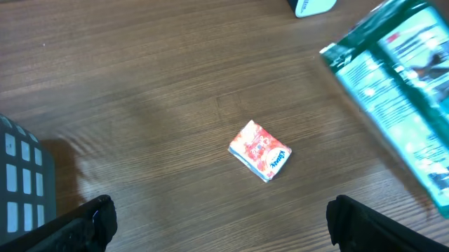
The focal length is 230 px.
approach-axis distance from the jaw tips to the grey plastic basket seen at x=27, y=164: 14 cm
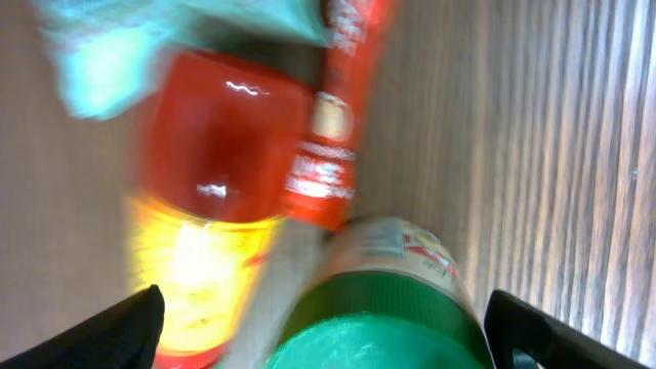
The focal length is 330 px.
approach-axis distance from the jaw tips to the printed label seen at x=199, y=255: 3 cm
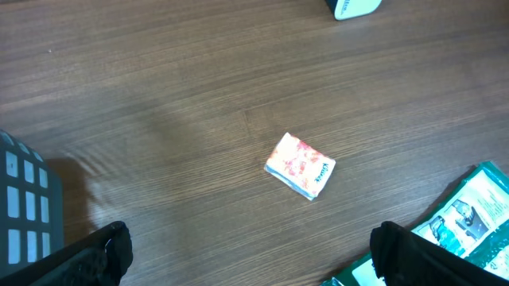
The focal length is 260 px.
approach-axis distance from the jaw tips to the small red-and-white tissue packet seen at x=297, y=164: 20 cm
